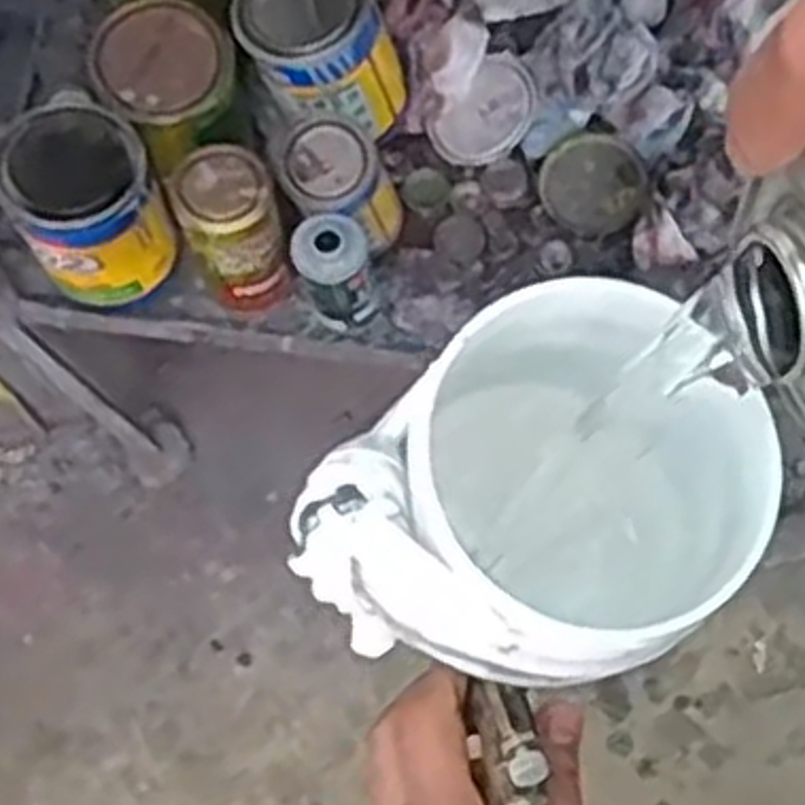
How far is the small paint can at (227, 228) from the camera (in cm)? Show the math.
Edge pixels: (200, 148), (266, 311)
Physical size ≈ 13.4 cm
Size in the image = sqrt((266 - 200)^2 + (311 - 148)^2) = 176 px
Focal length ≈ 1350 px
Distance from the camera = focal length * physical size / size in the image = 1350 * 13.4 / 176 = 102.8 cm
